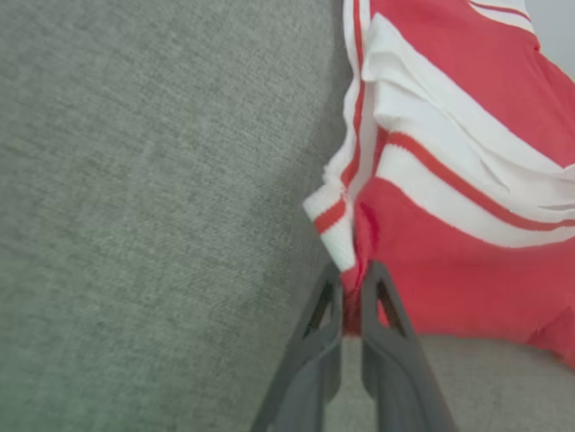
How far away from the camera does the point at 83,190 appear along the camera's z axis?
10.5 cm

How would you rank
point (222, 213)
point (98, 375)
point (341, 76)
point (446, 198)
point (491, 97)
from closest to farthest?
point (98, 375), point (222, 213), point (446, 198), point (341, 76), point (491, 97)

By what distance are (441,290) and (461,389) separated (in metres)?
0.039

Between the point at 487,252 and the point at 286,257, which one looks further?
the point at 487,252

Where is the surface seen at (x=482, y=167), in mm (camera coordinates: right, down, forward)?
(80, -21, 162)

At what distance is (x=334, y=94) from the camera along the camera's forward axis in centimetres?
15.9

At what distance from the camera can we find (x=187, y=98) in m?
0.126

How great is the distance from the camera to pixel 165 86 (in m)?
0.125

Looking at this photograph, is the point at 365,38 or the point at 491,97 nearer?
the point at 365,38

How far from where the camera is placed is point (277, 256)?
0.400ft

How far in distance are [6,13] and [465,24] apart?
20.5cm

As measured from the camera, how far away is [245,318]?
112 millimetres

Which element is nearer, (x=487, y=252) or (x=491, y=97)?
(x=487, y=252)

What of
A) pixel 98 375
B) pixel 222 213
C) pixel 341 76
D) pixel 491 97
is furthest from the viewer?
pixel 491 97

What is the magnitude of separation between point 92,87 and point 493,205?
5.38 inches

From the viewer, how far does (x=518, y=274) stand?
15.8 cm

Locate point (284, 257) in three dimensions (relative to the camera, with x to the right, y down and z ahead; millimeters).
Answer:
(0, 12, 123)

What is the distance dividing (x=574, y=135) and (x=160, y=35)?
0.239 metres

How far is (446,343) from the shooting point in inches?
5.72

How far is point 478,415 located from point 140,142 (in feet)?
0.475

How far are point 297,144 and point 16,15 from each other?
0.258ft

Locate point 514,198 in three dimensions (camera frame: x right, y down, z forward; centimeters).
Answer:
(9.6, -0.8, 16.4)

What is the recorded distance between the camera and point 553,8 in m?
0.486
